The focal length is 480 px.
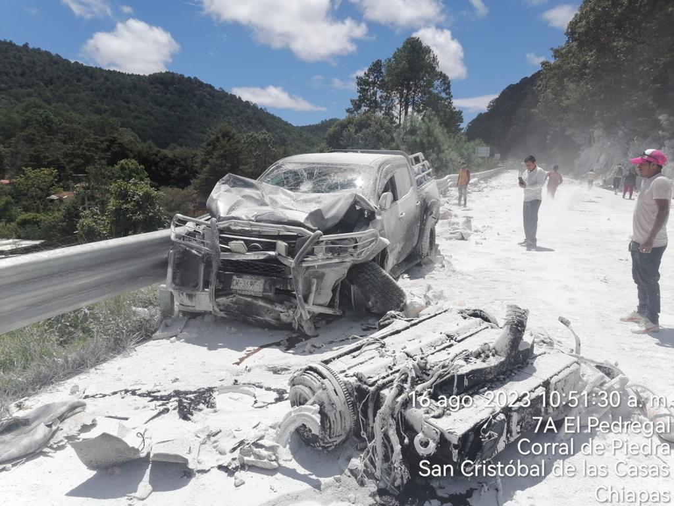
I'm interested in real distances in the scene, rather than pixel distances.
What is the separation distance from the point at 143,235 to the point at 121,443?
9.26 feet

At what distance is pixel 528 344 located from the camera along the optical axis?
10.5ft

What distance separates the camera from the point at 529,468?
2.81 m

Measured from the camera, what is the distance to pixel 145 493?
2.58m

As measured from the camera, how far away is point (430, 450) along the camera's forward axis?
245cm

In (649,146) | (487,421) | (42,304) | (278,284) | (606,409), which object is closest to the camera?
(487,421)

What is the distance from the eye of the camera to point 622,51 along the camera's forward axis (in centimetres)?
3688

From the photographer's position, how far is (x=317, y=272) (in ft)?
15.1

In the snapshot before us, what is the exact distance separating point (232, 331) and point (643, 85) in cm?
4175

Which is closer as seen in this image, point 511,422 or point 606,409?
point 511,422

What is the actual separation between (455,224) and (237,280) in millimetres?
7804

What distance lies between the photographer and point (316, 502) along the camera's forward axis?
8.34ft

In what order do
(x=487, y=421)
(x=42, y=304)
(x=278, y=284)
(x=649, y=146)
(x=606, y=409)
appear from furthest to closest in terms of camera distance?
(x=649, y=146) → (x=278, y=284) → (x=42, y=304) → (x=606, y=409) → (x=487, y=421)

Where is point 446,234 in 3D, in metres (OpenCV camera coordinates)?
(2.38, -0.41, 10.51)

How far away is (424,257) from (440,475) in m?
5.28

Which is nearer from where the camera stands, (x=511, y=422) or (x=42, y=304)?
(x=511, y=422)

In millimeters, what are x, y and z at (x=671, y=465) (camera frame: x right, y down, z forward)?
(1929, 1224, 2793)

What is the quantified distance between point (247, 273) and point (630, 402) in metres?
3.31

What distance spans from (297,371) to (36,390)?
85.7 inches

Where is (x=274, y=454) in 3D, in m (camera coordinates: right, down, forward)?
(-0.37, 1.20, 2.89)

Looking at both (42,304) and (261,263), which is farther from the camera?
(261,263)

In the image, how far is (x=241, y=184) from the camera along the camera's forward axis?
18.8ft

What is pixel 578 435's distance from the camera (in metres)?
3.12
